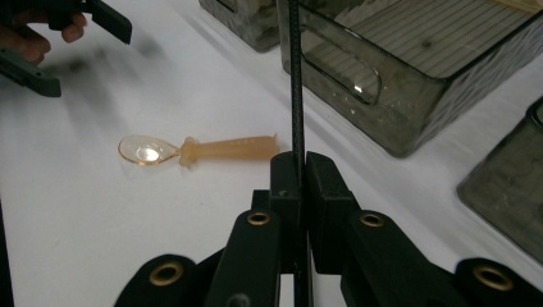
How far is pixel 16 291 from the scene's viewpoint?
7.23 inches

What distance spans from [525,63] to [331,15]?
0.18 meters

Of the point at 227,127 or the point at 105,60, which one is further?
the point at 105,60

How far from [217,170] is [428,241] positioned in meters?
0.15

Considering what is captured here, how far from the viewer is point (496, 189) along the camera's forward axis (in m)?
0.15

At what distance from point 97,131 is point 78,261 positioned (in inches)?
4.87

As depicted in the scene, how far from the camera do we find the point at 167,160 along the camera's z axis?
0.23 metres

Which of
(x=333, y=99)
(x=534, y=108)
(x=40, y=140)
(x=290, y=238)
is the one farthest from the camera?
(x=40, y=140)

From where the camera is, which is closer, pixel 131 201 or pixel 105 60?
pixel 131 201

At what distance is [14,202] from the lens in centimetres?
22.5

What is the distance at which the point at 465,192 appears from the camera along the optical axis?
176 millimetres

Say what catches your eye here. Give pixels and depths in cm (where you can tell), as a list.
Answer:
- amber plastic spoon (205, 150): 22.0 cm
- thin black chopstick (296, 77)

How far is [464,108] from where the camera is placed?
211 mm

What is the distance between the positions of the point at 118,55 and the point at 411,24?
336 millimetres

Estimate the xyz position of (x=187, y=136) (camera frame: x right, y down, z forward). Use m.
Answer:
(-0.073, -0.015, 0.244)

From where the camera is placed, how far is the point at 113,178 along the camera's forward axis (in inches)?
8.98

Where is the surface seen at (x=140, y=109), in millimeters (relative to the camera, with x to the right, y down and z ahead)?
(-129, -43, 272)

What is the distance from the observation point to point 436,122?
18.9 cm
